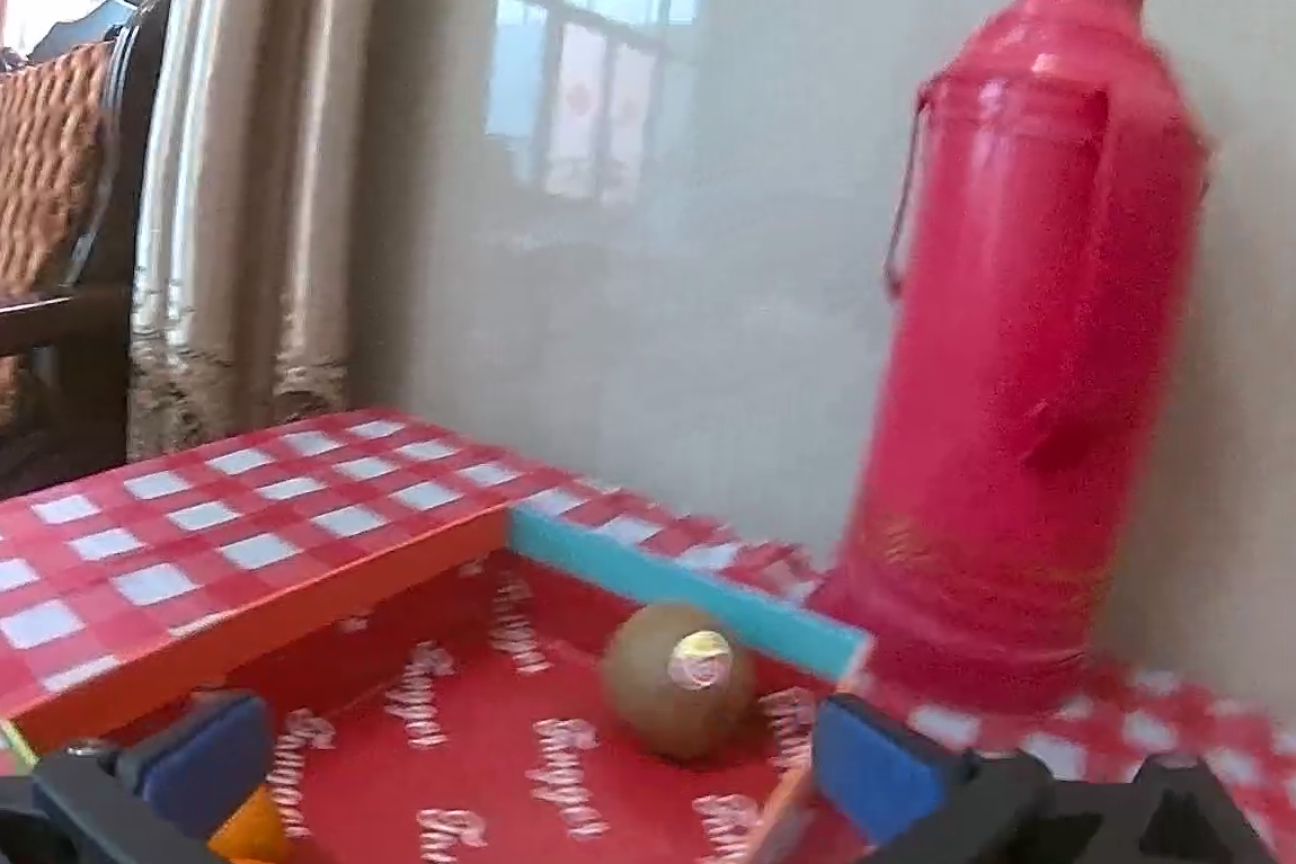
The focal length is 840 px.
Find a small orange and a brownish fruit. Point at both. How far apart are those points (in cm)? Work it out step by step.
Small orange: pixel (262, 843), depth ≈ 21.1 cm
Brownish fruit: pixel (675, 670), depth ≈ 30.2 cm
Difference across the image ≈ 13.0 cm
Depth difference = 30.2 - 21.1 = 9.1 cm
Distance = √(difference across the image² + depth difference²) = √(13.0² + 9.1²) = 15.9 cm
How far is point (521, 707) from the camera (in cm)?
33.7
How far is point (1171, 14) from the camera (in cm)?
33.4
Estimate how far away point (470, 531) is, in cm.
36.1
